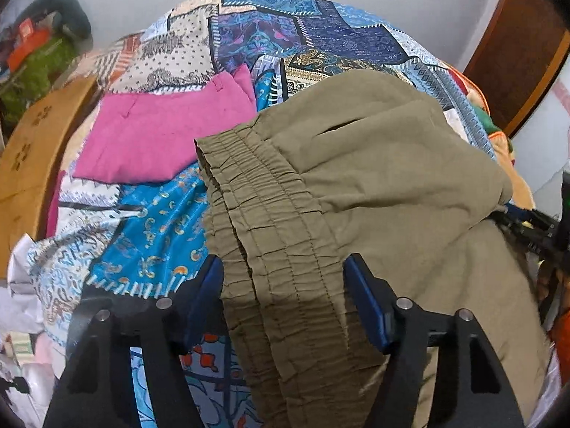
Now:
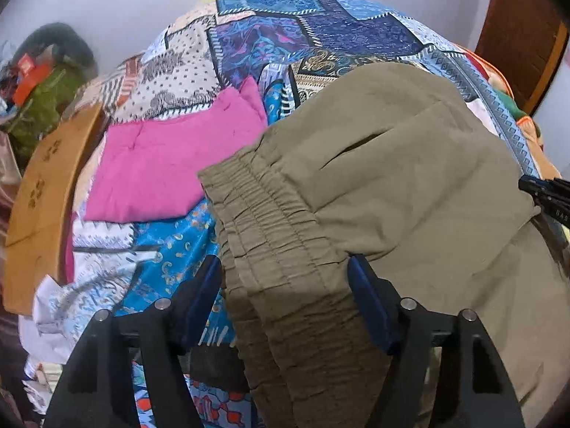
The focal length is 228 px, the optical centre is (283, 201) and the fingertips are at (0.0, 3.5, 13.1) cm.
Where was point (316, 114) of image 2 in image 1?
[308, 103]
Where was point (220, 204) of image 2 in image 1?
[216, 169]
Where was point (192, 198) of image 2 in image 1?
[179, 165]
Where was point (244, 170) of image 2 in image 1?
[240, 142]
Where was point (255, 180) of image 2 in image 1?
[250, 150]
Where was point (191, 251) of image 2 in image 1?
[175, 208]
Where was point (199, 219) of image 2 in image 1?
[185, 180]
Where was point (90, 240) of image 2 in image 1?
[76, 196]
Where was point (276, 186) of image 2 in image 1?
[268, 155]
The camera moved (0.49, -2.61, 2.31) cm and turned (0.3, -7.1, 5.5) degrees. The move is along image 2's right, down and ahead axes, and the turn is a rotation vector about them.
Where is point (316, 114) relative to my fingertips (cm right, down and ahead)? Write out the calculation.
Same point in image 1: (308, 103)
Lens distortion: too large to triangulate
Estimated depth ≈ 16.6 cm
Right of the camera ≈ 2.6 cm
Down from the camera ≈ -6.7 cm
From the fingertips = (right, down, depth) - fingertips = (2.6, -6.7, 16.6) - (0.0, 3.5, 13.1) = (2.6, -10.2, 3.5) cm
If I closed now, would that point be between the fingertips? no
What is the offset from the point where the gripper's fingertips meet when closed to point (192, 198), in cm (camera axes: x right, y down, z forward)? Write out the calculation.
Same point in image 1: (179, 165)
Lens distortion: too large to triangulate
Estimated depth ≈ 21.4 cm
Right of the camera ≈ -9.1 cm
Down from the camera ≈ -0.2 cm
From the fingertips = (right, down, depth) - fingertips = (-9.1, -0.2, 21.4) - (0.0, 3.5, 13.1) = (-9.1, -3.7, 8.3) cm
If I closed now, would that point be between the fingertips? no
